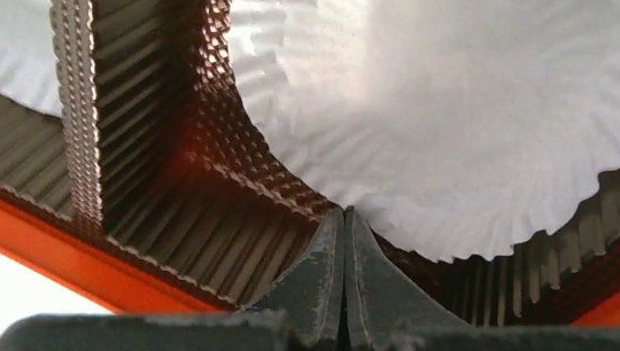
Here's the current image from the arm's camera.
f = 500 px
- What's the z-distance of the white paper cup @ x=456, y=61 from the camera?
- 10.8 cm
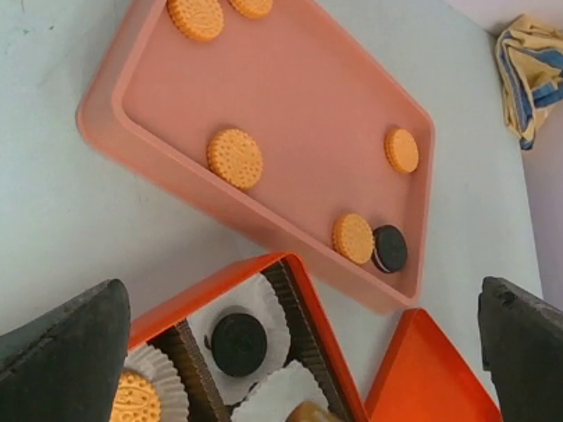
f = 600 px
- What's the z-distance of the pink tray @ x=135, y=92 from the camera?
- 42.7 cm
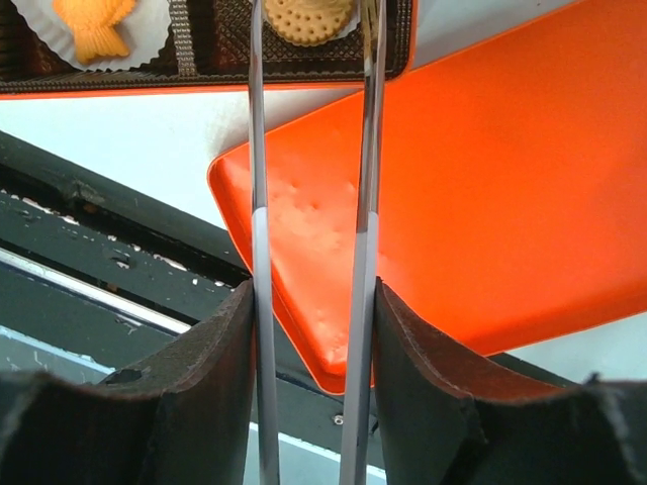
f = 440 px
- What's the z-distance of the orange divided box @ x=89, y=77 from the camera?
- 22.2 cm
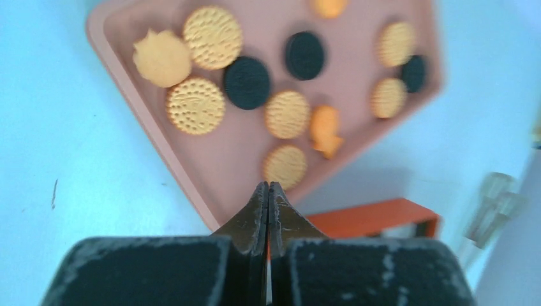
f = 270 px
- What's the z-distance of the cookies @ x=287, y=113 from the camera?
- 26.5 cm
